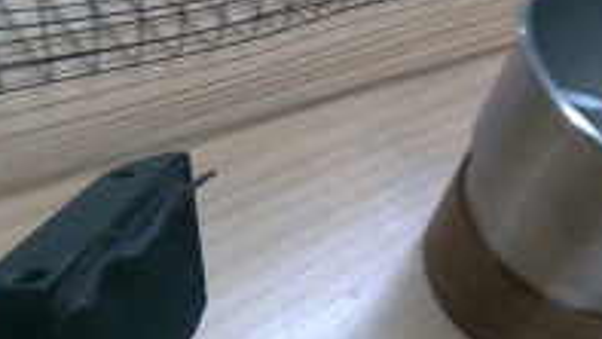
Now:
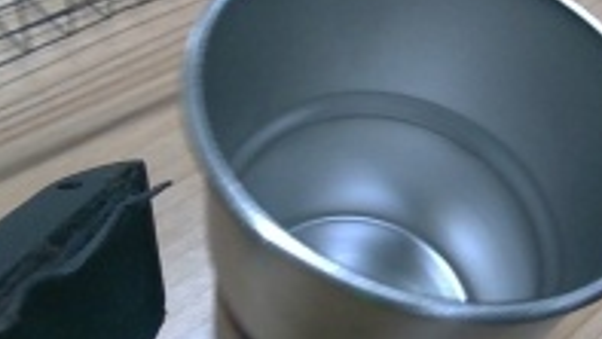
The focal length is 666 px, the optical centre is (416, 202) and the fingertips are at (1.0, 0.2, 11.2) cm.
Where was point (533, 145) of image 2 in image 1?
out of view
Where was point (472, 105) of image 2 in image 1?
out of view
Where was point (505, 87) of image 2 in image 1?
out of view
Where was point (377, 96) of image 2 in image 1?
[583, 92]
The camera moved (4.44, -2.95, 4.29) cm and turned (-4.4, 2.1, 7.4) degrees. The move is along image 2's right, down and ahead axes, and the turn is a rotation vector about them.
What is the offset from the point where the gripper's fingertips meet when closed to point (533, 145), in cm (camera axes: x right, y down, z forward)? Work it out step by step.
Same point in image 1: out of view, so can't triangulate
Depth ≈ 14.1 cm
Right of the camera = (x - centre x) · depth / focal length = (533 - 416) · 14.1 / 666 = 2.5 cm
Down from the camera = (y - centre y) · depth / focal length = (145 - 202) · 14.1 / 666 = -1.2 cm
Offset = (right, down, depth) - fingertips = (2.5, -1.2, 14.1) - (1.0, 0.2, 11.2) = (1.5, -1.4, 2.9) cm
Between the fingers? no
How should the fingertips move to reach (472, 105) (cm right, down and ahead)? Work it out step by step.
Same point in image 1: out of view, so can't triangulate
Depth ≈ 14.5 cm
Right of the camera = (x - centre x) · depth / focal length = (472 - 416) · 14.5 / 666 = 1.2 cm
Down from the camera = (y - centre y) · depth / focal length = (105 - 202) · 14.5 / 666 = -2.1 cm
Offset = (right, down, depth) - fingertips = (1.2, -2.1, 14.5) - (1.0, 0.2, 11.2) = (0.2, -2.3, 3.3) cm
Between the fingers? no
